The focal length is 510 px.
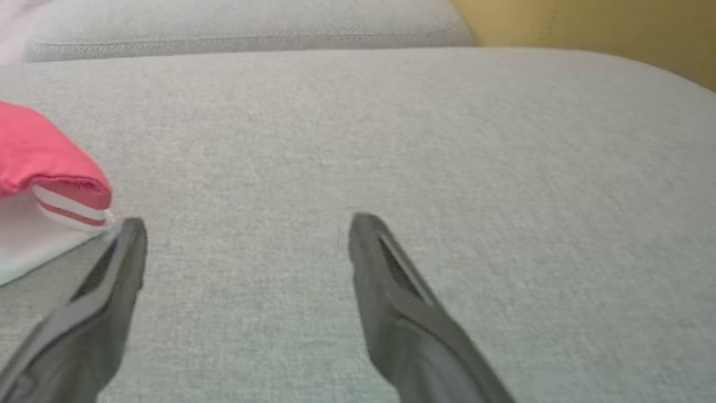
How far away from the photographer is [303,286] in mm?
205

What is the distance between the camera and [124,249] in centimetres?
9.2

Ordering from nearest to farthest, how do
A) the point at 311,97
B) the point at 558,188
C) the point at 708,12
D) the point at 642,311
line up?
the point at 642,311
the point at 558,188
the point at 311,97
the point at 708,12

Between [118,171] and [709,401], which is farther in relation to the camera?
[118,171]

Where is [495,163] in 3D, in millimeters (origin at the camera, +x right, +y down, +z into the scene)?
(70, -20, 292)

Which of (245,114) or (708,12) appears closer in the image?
(245,114)

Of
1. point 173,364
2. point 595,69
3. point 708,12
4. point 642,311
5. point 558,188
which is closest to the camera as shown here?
point 173,364

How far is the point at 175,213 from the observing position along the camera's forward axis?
0.225 meters

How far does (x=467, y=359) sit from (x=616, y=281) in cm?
17.7

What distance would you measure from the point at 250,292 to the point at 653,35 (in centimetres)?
56.3

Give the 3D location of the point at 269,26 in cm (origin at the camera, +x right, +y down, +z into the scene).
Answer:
(-9.9, -19.9, 56.7)

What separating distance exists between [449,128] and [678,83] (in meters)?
0.233

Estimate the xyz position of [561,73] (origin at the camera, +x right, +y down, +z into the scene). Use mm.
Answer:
(148, -96, 419)

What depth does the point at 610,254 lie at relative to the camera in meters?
0.247

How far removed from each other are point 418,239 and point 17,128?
180mm

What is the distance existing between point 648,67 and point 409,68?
215 millimetres

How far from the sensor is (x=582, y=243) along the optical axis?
25.0 cm

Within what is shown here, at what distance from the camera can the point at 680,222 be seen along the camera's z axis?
0.899 feet

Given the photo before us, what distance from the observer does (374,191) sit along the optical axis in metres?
0.258

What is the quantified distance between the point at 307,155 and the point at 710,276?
183mm

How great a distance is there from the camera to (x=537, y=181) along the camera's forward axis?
0.284 meters

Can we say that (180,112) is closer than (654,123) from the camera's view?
Yes

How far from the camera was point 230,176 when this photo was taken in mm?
254
